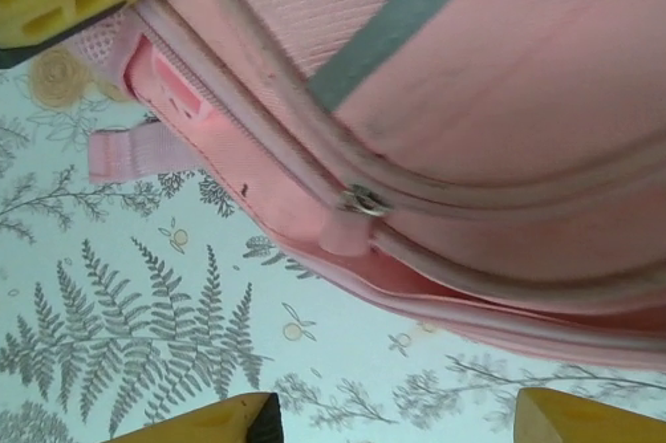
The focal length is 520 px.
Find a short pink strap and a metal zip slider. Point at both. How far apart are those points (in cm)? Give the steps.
Short pink strap: pixel (126, 153), depth ≈ 26.1 cm
Metal zip slider: pixel (360, 202), depth ≈ 12.6 cm
Difference across the image ≈ 13.0 cm
Depth difference = 26.1 - 12.6 = 13.5 cm
Total distance = √(difference across the image² + depth difference²) = √(13.0² + 13.5²) = 18.7 cm
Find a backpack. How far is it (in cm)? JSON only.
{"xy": [599, 59], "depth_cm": 9.9}
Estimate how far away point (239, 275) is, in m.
0.246
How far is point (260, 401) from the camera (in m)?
0.085
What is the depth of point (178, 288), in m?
0.253
